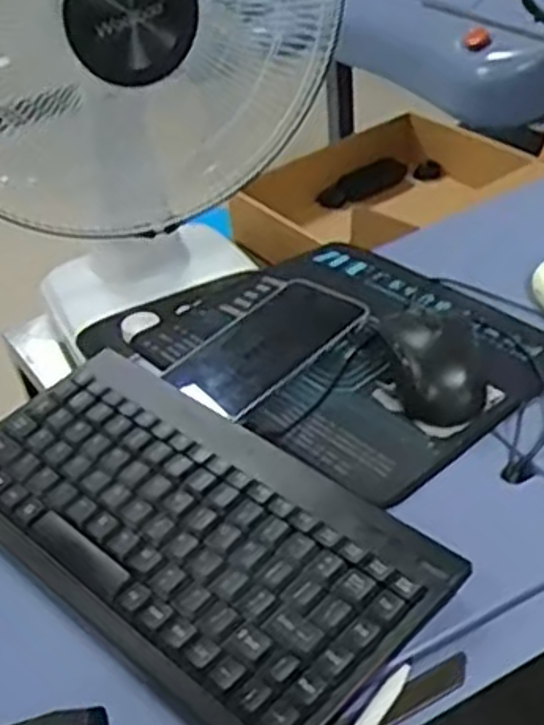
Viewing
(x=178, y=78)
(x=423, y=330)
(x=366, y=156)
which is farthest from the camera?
(x=366, y=156)

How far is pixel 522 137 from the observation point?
1.719 meters

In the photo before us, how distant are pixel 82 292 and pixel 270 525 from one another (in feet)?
2.339

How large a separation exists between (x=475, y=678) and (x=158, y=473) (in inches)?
8.05

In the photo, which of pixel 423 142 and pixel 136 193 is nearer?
pixel 136 193

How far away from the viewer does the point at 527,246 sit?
0.749m

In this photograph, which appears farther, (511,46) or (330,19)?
(511,46)

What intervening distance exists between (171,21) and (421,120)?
0.692 meters

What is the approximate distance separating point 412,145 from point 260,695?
3.952 ft

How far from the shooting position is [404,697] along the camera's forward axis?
41.5 centimetres

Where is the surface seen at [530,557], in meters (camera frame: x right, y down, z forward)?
(0.139, 0.105, 0.481)

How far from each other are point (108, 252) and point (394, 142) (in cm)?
59.9

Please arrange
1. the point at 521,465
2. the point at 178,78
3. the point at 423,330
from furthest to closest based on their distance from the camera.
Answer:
the point at 178,78
the point at 423,330
the point at 521,465

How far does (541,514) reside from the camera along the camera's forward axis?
50.6 cm

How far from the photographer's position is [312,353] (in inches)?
24.49

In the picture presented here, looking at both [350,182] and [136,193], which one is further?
[350,182]

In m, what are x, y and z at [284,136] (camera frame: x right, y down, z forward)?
(0.014, -0.262, 1.054)

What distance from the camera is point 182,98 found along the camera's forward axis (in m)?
0.972

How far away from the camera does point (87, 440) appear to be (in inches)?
21.25

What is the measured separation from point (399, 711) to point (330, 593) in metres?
0.063

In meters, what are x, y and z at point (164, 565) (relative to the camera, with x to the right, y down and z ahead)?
(-0.056, 0.106, 0.463)

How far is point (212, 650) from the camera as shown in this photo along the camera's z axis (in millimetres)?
420

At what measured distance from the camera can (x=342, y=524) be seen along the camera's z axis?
47.0cm
